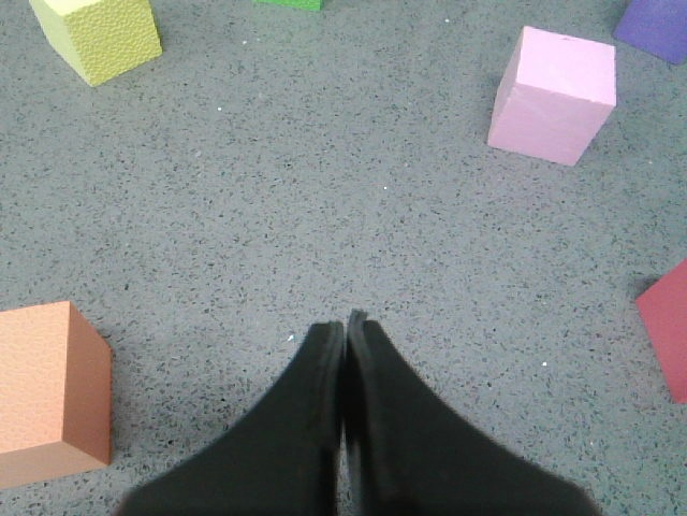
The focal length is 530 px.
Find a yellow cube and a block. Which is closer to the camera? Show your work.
Yellow cube: pixel (103, 38), depth ≈ 36.6 cm
Block: pixel (56, 364), depth ≈ 21.7 cm
Comparison: 21.7 < 36.6
Closer: block
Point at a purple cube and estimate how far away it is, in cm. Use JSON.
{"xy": [652, 26], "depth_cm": 43.4}
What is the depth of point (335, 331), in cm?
11.3
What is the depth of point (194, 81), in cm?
39.7
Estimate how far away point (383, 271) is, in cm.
32.0
